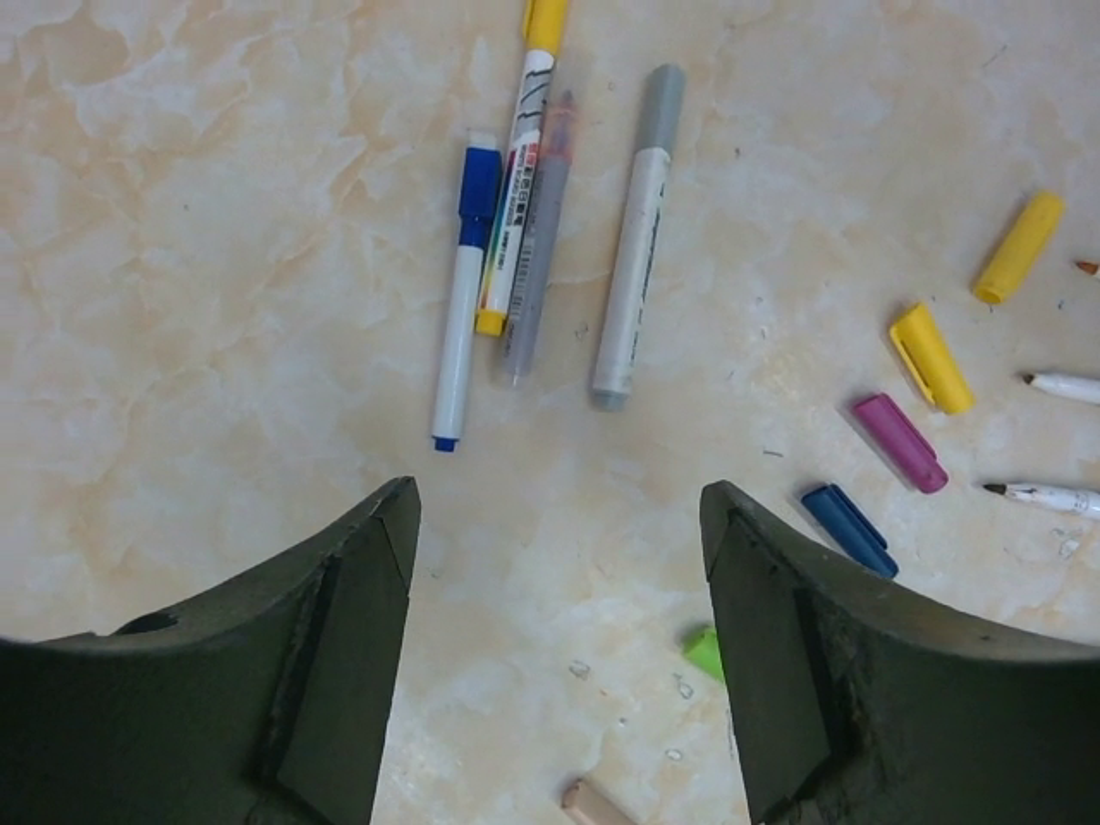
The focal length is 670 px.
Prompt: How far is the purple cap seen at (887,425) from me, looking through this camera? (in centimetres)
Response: 23.7 centimetres

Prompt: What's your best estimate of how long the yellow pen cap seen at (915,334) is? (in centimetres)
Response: 4.1 centimetres

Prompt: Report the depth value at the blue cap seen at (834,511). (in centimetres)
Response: 23.6 centimetres

